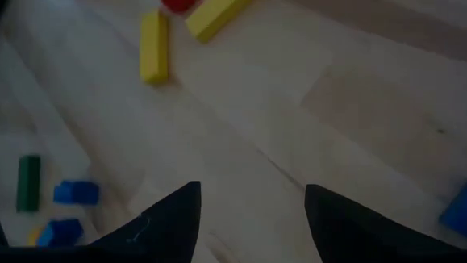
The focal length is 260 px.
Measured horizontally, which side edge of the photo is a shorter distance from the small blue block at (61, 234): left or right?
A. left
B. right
A
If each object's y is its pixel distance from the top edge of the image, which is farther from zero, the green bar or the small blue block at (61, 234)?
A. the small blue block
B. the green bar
A
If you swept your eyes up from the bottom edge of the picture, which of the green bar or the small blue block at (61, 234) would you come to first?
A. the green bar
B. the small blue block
B
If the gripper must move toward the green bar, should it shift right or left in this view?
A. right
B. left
B
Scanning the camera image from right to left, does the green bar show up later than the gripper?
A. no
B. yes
B
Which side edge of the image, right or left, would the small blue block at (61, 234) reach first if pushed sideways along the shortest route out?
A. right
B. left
B
